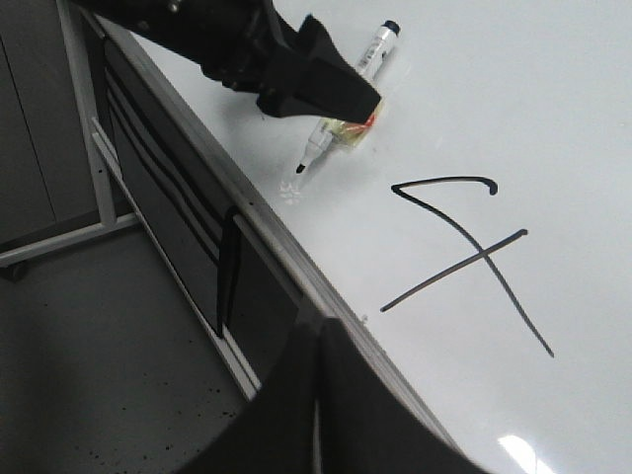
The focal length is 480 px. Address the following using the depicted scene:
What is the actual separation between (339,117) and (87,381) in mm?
1116

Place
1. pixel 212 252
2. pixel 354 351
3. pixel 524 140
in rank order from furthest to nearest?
pixel 212 252
pixel 524 140
pixel 354 351

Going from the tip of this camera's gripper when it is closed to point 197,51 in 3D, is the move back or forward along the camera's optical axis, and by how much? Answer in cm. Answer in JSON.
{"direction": "forward", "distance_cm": 13.7}

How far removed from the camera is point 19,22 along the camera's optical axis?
0.817 m

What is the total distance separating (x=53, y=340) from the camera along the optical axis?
1215 mm

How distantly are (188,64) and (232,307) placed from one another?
0.356m

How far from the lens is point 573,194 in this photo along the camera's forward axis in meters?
0.297

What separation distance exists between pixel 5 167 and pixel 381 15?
38.23 inches

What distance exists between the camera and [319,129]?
0.375 metres

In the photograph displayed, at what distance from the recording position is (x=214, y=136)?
1.418 ft

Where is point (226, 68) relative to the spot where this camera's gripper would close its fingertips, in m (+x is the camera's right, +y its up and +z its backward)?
(-0.050, 0.115, -0.139)

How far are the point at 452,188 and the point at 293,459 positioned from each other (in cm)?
28.9

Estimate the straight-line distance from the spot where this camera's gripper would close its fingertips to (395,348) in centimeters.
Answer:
21.3

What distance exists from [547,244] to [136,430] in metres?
1.055

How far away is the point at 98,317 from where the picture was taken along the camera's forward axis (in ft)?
4.050

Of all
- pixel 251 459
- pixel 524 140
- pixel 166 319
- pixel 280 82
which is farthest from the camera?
pixel 166 319

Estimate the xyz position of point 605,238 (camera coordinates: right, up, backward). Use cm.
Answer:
(16.6, -0.7, -28.4)

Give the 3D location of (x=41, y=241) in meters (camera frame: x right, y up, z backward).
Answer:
(-0.715, -0.038, -1.253)

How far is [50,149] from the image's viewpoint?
41.49 inches

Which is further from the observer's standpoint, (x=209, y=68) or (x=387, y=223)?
(x=387, y=223)

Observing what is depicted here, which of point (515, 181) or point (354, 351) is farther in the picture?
point (515, 181)

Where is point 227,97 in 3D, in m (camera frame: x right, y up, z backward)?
(-0.084, 0.117, -0.438)

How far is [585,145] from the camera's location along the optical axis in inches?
11.85

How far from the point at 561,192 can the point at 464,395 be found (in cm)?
13.8

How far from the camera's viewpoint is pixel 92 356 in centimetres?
118.3

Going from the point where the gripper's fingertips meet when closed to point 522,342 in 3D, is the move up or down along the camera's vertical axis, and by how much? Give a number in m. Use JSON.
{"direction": "down", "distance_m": 0.037}

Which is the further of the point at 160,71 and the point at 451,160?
the point at 160,71
